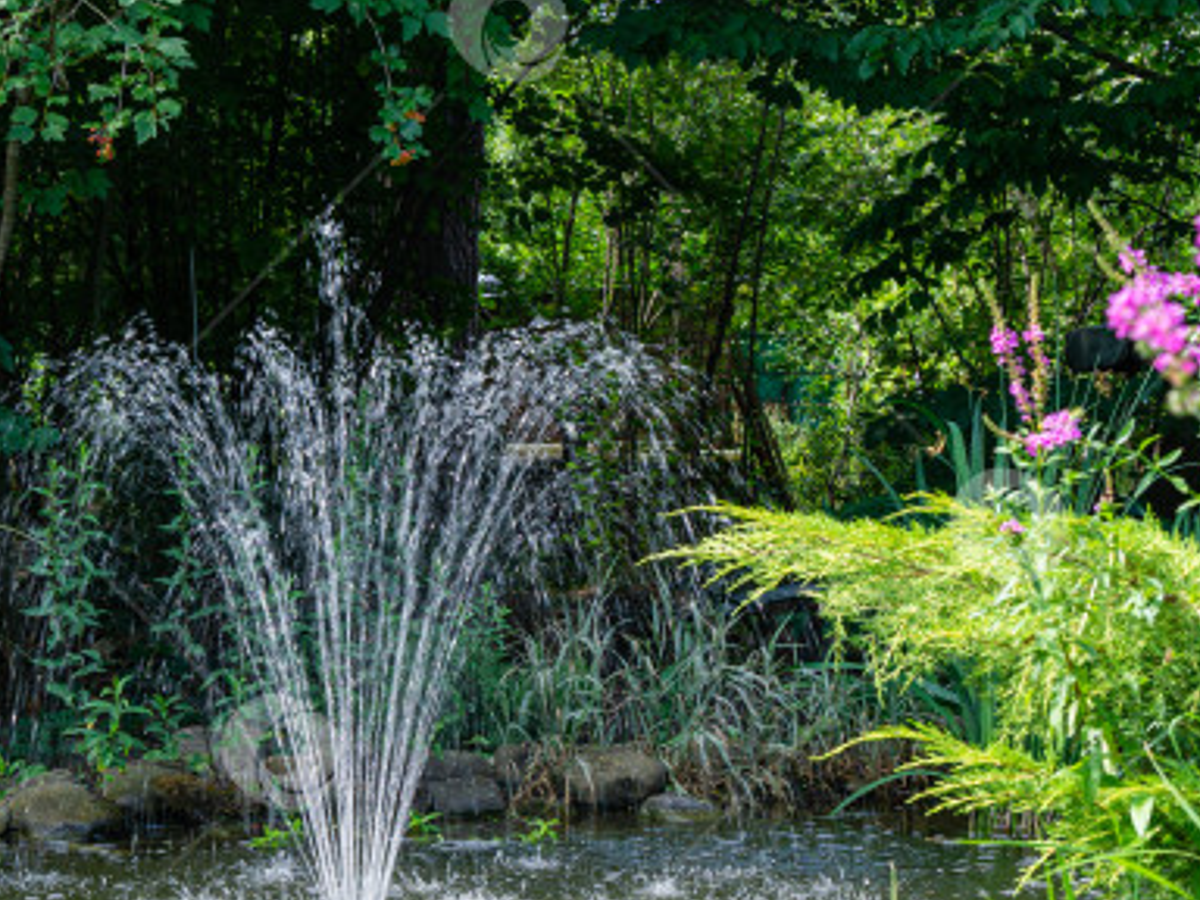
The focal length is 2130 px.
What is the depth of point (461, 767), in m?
6.900
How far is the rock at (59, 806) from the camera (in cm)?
626.2
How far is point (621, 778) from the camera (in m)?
6.816
